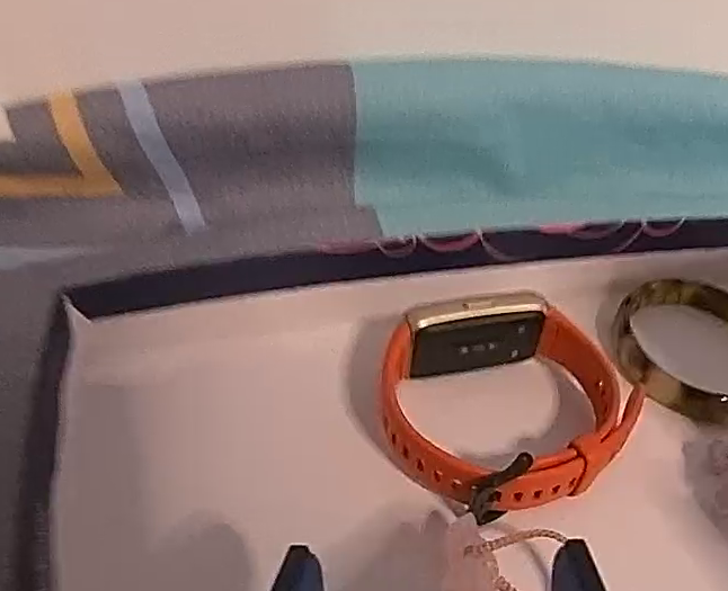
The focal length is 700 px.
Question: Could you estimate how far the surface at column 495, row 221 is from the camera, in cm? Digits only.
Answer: 27.3

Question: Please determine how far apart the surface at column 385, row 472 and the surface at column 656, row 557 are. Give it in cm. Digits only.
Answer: 7.5

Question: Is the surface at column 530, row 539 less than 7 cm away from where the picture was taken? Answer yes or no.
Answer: no

